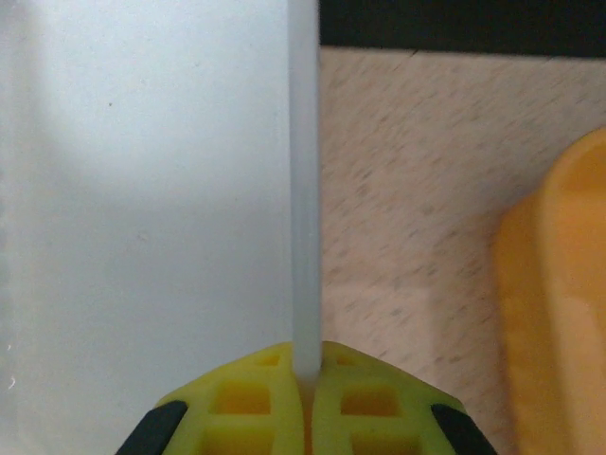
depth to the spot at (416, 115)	0.219 metres
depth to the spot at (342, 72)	0.227 metres
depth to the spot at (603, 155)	0.164 metres
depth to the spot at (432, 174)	0.209 metres
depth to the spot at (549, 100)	0.220 metres
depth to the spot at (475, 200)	0.205 metres
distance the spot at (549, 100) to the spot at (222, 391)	0.248 metres
